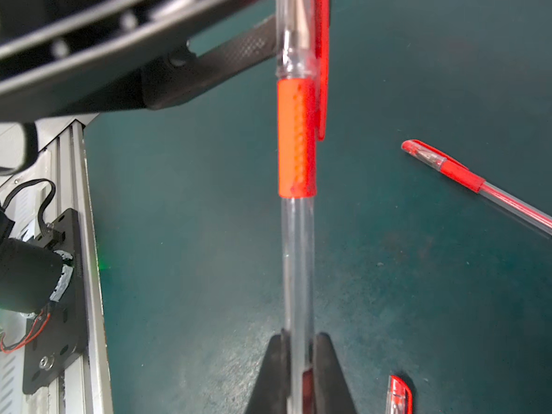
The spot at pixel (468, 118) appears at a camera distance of 0.243 m.
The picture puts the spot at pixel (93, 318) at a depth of 0.336 m.
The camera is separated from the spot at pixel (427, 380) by 0.190 m.
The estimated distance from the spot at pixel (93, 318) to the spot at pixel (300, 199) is 0.335 m.
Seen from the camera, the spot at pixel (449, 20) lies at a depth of 0.292 m.
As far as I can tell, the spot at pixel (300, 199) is 0.077 m from the camera.
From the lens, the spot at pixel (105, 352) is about 0.320 m away.
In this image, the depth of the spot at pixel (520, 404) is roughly 0.167 m.
